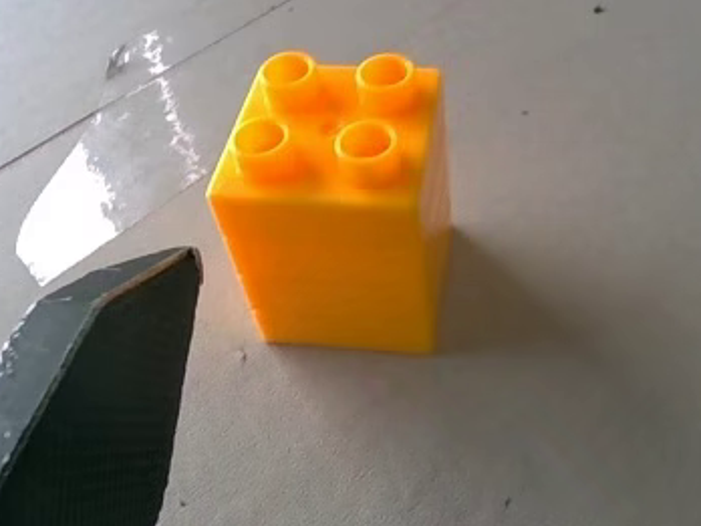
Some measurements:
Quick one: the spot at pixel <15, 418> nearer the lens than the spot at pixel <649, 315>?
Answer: Yes.
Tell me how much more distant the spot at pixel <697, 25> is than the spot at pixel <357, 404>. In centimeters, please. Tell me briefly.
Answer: Estimated 4.2cm.
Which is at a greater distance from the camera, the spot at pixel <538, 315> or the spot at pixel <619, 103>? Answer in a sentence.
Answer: I think the spot at pixel <619, 103>.
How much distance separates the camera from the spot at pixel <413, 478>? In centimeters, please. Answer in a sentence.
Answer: It's 12.0cm away.
